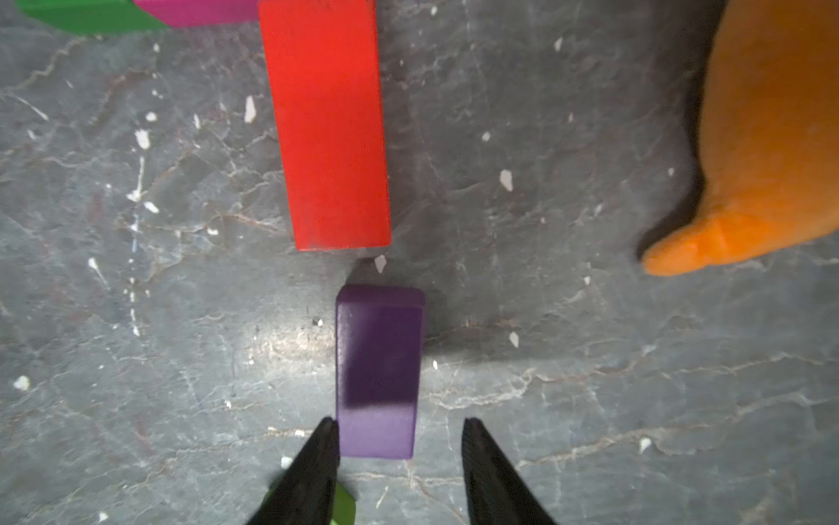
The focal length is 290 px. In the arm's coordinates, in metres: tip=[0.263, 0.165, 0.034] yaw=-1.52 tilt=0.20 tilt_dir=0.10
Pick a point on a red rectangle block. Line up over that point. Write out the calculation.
Red rectangle block: pixel (319, 35)
Going straight down, the gripper lands at: (408, 409)
Offset right in the picture ≈ -0.024 m
Offset up in the picture ≈ 0.105 m
Picture right, in the arm's axes = (cos(yaw), sin(yaw)) = (cos(-1.52), sin(-1.52)) = (0.051, -0.999)
Picture up, in the arm's axes = (-sin(yaw), cos(yaw)) = (0.999, 0.051)
Move = offset right * picture right + offset up * picture up = -0.024 * (0.051, -0.999) + 0.105 * (0.999, 0.051) = (0.104, 0.029) m
Goal = tip + move = (0.263, 0.165) + (0.104, 0.029) = (0.367, 0.194) m
Length of the move = sqrt(0.104^2 + 0.029^2) = 0.108 m
Lined up before moving (within 0.02 m)? 0.108 >= 0.02, so no
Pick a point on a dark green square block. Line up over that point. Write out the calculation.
Dark green square block: pixel (129, 19)
Going straight down, the gripper lands at: (408, 409)
Offset right in the picture ≈ -0.077 m
Offset up in the picture ≈ 0.112 m
Picture right, in the arm's axes = (cos(yaw), sin(yaw)) = (cos(-1.52), sin(-1.52)) = (0.051, -0.999)
Picture up, in the arm's axes = (-sin(yaw), cos(yaw)) = (0.999, 0.051)
Move = offset right * picture right + offset up * picture up = -0.077 * (0.051, -0.999) + 0.112 * (0.999, 0.051) = (0.108, 0.083) m
Goal = tip + move = (0.263, 0.165) + (0.108, 0.083) = (0.371, 0.248) m
Length of the move = sqrt(0.108^2 + 0.083^2) = 0.136 m
Lined up before moving (within 0.02 m)? 0.136 >= 0.02, so no
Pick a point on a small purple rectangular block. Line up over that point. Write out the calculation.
Small purple rectangular block: pixel (380, 314)
Going straight down, the gripper lands at: (408, 409)
Offset right in the picture ≈ -0.009 m
Offset up in the picture ≈ 0.034 m
Picture right, in the arm's axes = (cos(yaw), sin(yaw)) = (cos(-1.52), sin(-1.52)) = (0.051, -0.999)
Picture up, in the arm's axes = (-sin(yaw), cos(yaw)) = (0.999, 0.051)
Move = offset right * picture right + offset up * picture up = -0.009 * (0.051, -0.999) + 0.034 * (0.999, 0.051) = (0.034, 0.011) m
Goal = tip + move = (0.263, 0.165) + (0.034, 0.011) = (0.297, 0.176) m
Length of the move = sqrt(0.034^2 + 0.011^2) = 0.036 m
Lined up before moving (within 0.02 m)? 0.036 >= 0.02, so no
